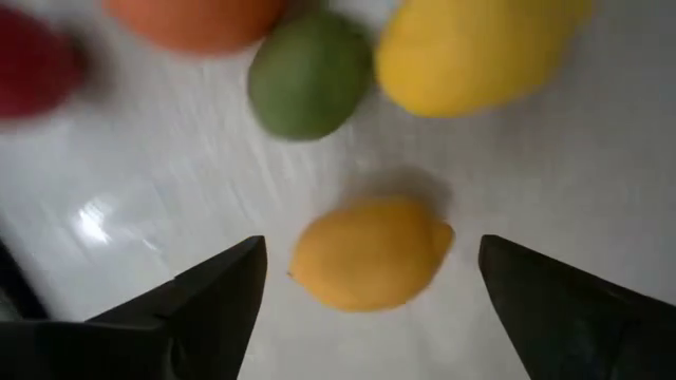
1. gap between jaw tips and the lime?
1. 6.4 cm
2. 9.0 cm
1
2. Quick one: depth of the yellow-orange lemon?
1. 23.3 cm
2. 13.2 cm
2
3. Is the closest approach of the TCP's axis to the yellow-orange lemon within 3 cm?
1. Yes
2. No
1
